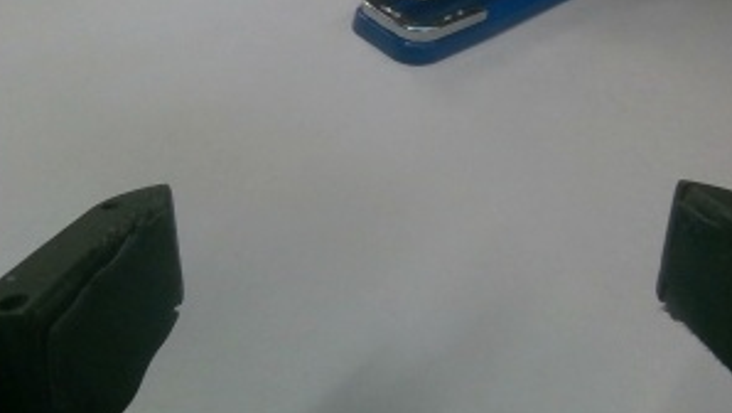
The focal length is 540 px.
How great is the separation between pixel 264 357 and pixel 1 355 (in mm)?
98

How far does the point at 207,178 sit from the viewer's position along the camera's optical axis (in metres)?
0.203

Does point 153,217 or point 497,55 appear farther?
point 497,55

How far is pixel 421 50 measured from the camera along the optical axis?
0.815 feet

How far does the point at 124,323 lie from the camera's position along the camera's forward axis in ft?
0.249

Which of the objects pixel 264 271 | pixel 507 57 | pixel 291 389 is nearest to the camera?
pixel 291 389

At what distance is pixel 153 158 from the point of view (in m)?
0.210

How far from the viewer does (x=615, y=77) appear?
0.249 m

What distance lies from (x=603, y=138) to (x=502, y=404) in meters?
0.125

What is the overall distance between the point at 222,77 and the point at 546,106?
149mm

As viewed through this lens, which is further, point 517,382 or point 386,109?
point 386,109

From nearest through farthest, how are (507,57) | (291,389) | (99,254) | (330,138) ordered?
(99,254), (291,389), (330,138), (507,57)

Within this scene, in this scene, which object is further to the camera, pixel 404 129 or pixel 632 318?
pixel 404 129

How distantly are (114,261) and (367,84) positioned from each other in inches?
7.24

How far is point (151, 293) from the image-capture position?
0.272 feet

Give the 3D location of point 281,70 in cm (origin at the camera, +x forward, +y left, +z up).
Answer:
(25.1, 4.0, 6.5)

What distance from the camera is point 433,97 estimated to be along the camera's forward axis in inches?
9.33

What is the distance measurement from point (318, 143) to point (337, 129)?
1.2 cm

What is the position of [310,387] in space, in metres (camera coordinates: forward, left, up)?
(0.149, 0.015, -0.049)

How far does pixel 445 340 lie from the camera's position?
158 millimetres

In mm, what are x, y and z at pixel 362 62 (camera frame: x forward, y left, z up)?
(255, 2, 70)

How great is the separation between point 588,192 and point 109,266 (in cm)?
17.3

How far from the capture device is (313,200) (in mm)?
195
